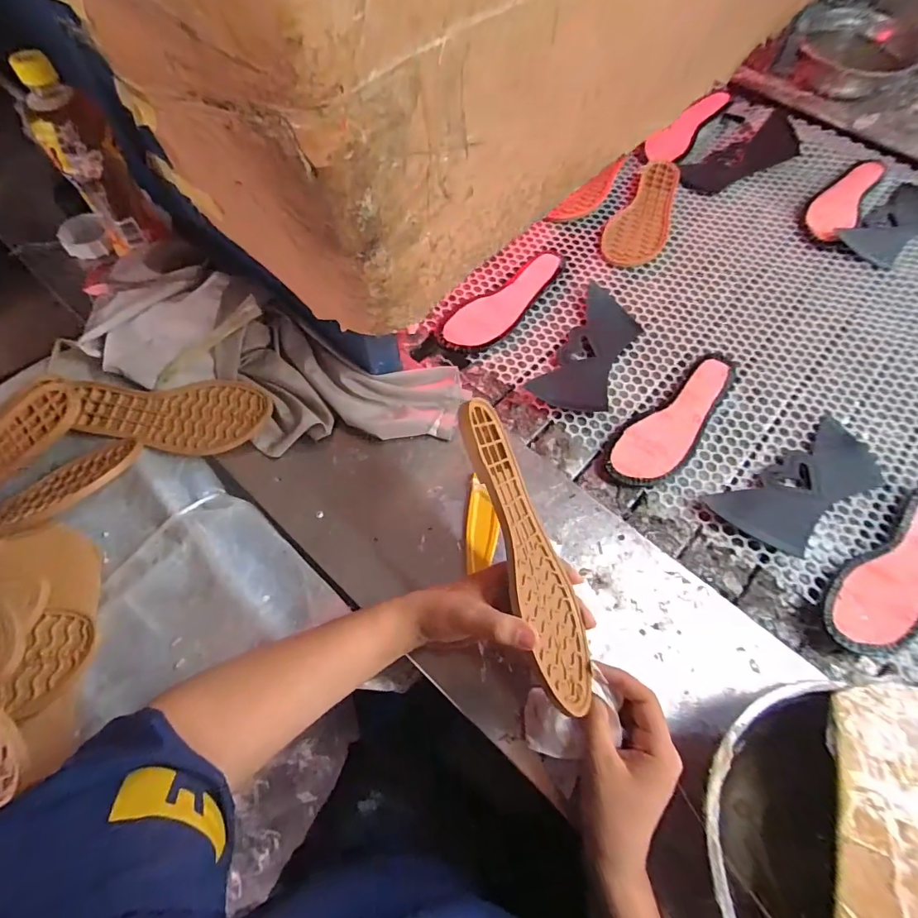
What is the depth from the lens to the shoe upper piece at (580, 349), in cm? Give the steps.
Edges: (617, 302), (550, 406)
Physical size across the view ≈ 15.8 cm
Size in pixels = √((617 − 550)² + (406 − 302)²) = 124 px
Focal length ≈ 460 px
Distance from the camera = focal length × physical size ÷ size in pixels = 460 × 15.8 ÷ 124 = 58.6 cm
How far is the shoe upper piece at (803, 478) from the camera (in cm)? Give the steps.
Edges: (743, 534), (851, 435)
Physical size across the view ≈ 16.1 cm
Size in pixels = √((851 − 743)² + (534 − 435)²) = 147 px
Distance from the camera = focal length × physical size ÷ size in pixels = 460 × 16.1 ÷ 147 = 50.4 cm
